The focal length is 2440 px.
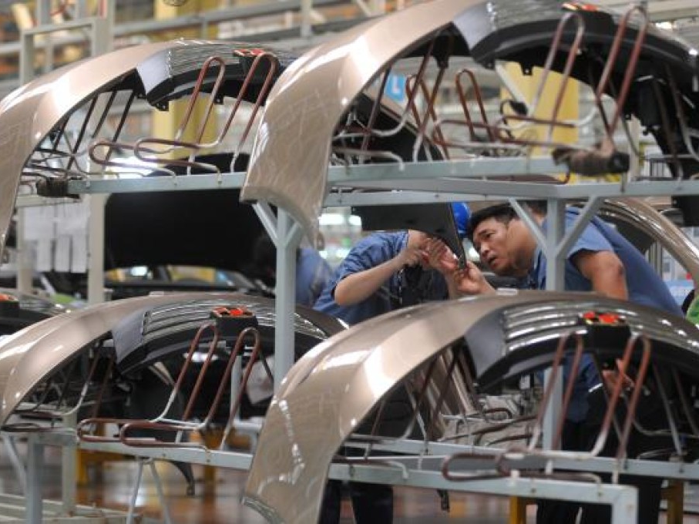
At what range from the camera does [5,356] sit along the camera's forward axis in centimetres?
828

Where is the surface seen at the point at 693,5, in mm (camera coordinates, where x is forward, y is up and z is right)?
(12818, 1352, 1812)

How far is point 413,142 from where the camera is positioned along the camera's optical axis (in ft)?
27.6

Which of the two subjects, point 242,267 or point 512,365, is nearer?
point 512,365

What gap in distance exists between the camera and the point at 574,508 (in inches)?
337

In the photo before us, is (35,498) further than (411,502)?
No

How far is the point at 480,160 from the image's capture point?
629 cm

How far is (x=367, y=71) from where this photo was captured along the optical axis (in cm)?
650

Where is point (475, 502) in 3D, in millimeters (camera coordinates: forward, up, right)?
(15680, -1544, 813)

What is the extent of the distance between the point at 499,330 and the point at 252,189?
0.88 metres

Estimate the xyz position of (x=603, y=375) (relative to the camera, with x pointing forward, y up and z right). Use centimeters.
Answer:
(669, -31, 70)

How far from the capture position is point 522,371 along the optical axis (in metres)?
6.21

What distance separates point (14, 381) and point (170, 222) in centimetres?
685

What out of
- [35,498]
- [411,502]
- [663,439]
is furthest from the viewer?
[411,502]

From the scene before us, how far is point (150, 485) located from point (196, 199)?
9.57 ft

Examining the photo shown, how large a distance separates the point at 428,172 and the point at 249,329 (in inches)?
70.0

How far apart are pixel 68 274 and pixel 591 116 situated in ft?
30.9

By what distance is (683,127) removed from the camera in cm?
686

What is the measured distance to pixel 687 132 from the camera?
22.4 feet

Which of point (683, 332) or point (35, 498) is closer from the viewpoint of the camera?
point (683, 332)

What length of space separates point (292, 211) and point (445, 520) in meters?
7.79

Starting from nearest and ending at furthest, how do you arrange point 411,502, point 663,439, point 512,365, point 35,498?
point 512,365, point 663,439, point 35,498, point 411,502

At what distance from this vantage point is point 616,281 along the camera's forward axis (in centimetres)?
750
